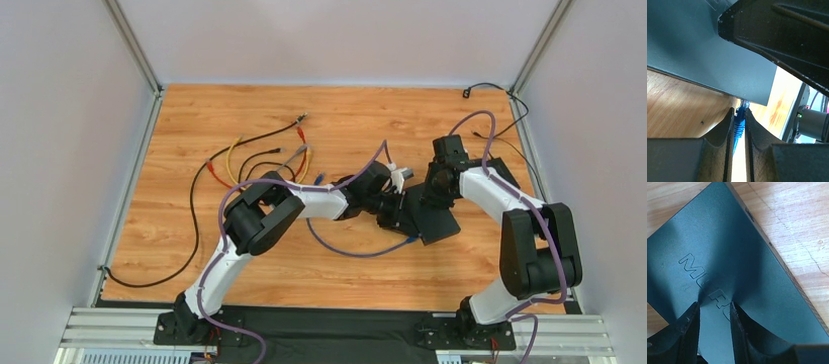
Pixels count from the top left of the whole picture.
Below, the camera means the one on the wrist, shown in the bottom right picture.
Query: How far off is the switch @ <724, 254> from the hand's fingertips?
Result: 4.1 centimeters
